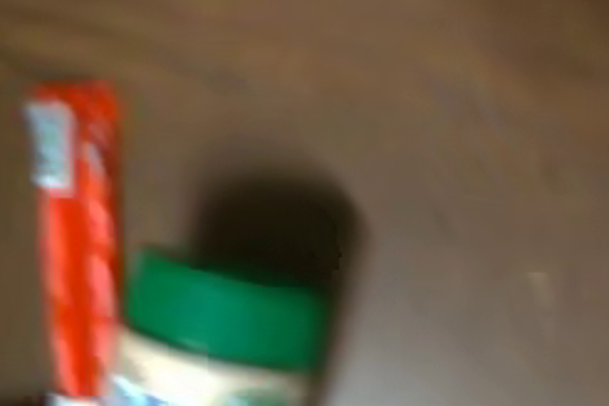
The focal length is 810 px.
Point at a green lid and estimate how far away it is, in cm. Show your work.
Location: (224, 315)
Opposite edges: (127, 290), (322, 339)
Span in pixels = √((322 − 127)² + (339 − 290)²) = 201 px
Actual span ≈ 6.4 cm
Distance = focal length × actual span ÷ span in pixels = 810 × 6.4 ÷ 201 = 25.8 cm
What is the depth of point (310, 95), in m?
0.292
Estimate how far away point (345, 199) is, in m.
0.290
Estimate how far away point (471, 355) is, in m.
0.279
